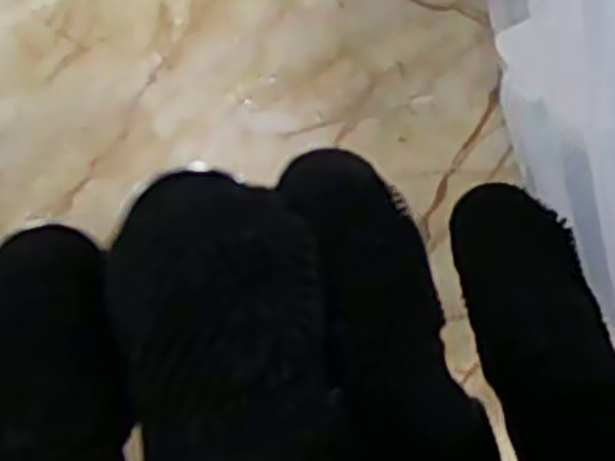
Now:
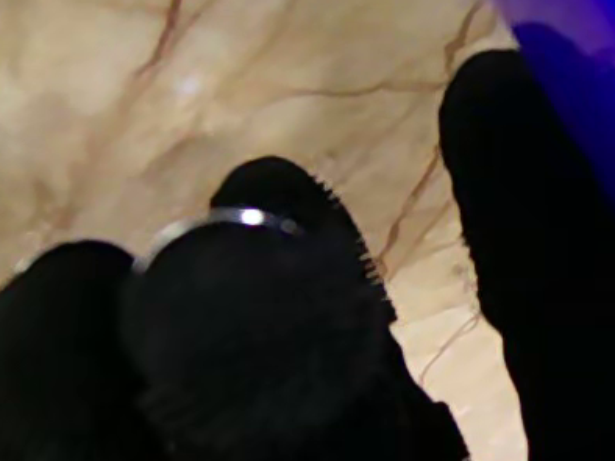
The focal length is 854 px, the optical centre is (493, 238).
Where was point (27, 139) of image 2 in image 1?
out of view
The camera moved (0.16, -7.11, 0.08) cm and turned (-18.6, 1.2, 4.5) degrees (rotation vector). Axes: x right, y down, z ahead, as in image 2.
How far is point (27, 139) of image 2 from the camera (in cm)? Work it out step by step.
Same point in image 1: out of view, so can't triangulate
Estimated depth ≈ 11.6 cm
